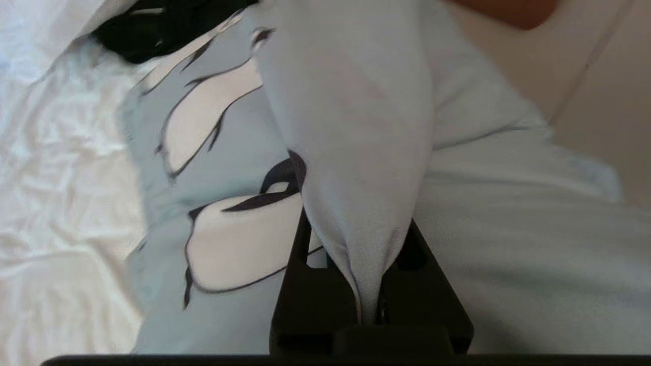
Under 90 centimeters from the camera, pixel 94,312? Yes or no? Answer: yes
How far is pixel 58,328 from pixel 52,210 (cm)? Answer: ~22.1 centimeters
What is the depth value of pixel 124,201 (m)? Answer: ~0.551 meters
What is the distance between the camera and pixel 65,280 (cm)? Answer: ~49.2 centimeters
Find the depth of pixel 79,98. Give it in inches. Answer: ~28.7 inches
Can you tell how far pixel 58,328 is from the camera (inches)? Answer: ~17.9 inches
